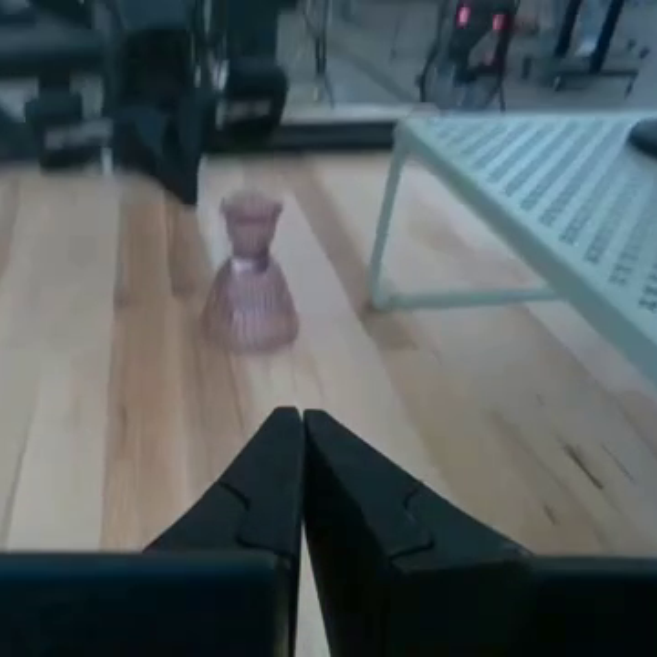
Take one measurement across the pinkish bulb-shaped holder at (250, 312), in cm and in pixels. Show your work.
Actual size ≈ 10.2 cm
Edges: (250, 192), (250, 351)
Size in pixels = 351 − 192 = 159 px
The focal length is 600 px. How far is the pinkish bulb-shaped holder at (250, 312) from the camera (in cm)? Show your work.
Depth = focal length × actual size ÷ size in pixels = 600 × 10.2 ÷ 159 = 38.5 cm
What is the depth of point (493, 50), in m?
3.457
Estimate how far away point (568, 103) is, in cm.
352.2
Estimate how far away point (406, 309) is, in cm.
43.8
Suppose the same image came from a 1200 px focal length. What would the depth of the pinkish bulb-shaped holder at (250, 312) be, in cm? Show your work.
Depth = focal length × actual size ÷ size in pixels = 1200 × 10.2 ÷ 159 = 77.0 cm
